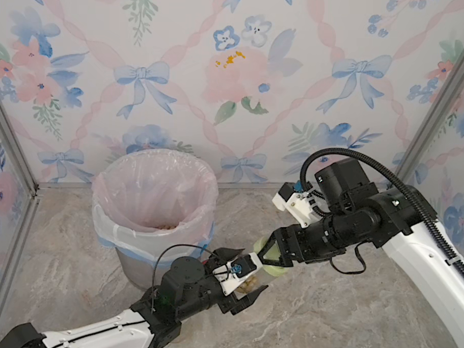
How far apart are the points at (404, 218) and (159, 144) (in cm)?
79.5
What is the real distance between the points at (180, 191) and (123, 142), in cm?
31.1
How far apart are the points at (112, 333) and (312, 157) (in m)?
0.413
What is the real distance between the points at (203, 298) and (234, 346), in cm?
27.8
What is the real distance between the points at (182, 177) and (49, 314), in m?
0.479
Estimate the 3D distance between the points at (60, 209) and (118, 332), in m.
0.714
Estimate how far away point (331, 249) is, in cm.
61.8
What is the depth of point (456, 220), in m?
0.988
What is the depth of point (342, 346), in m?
0.903
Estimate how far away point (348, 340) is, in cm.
91.3
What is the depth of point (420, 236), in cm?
48.0
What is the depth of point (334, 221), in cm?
60.0
